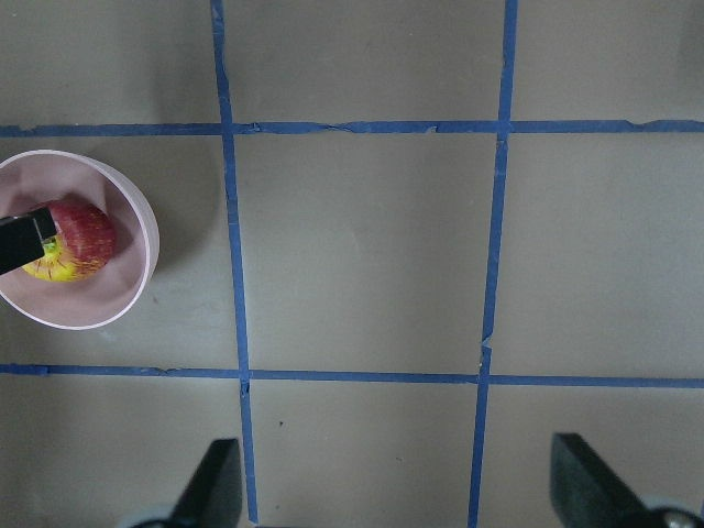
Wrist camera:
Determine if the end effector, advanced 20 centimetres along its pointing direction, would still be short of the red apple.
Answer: yes
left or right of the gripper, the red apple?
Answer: left
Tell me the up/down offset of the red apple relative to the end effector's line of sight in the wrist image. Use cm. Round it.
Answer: up: 5
